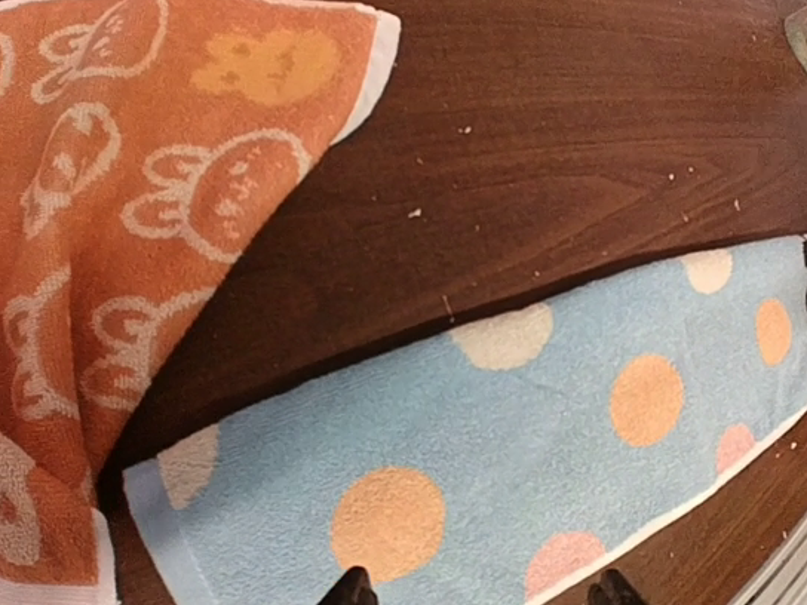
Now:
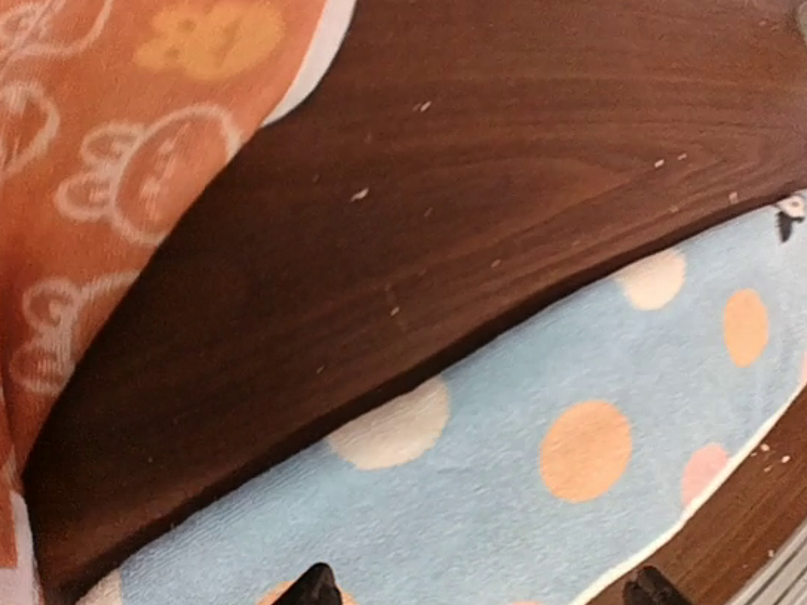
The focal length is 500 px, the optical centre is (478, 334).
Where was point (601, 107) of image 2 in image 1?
[619, 126]
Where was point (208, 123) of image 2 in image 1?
[278, 146]
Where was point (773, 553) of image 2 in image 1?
[787, 535]
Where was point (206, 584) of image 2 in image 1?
[285, 587]
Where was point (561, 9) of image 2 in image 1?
[578, 35]
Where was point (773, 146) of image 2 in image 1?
[769, 154]
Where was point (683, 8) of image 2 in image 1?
[683, 28]
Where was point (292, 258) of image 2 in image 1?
[358, 273]
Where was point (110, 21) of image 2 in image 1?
[165, 44]
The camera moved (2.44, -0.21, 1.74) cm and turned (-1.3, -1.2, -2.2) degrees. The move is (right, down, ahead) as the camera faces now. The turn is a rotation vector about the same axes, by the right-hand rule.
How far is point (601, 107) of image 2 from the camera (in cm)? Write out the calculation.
Match in image 1: (619, 126)
Lens distortion: too large to triangulate
Depth by eye ≈ 22.8 cm
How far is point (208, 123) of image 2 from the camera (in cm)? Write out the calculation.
Match in image 1: (278, 146)
Lens distortion: too large to triangulate
Depth by eye ≈ 13.3 cm
